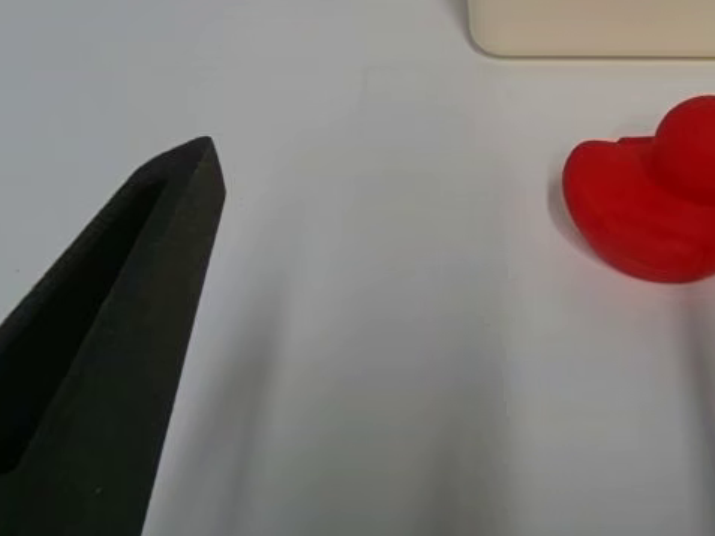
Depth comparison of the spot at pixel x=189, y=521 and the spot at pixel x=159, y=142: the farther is the spot at pixel x=159, y=142.
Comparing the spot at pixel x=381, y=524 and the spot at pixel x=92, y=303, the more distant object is the spot at pixel x=381, y=524.
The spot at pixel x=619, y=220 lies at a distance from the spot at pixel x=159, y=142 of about 5.8 inches.
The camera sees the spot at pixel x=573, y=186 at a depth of 9.6 inches.
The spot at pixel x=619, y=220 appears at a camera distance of 9.2 inches.
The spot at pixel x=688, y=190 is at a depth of 8.9 inches.
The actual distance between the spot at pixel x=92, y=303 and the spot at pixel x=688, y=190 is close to 6.6 inches.
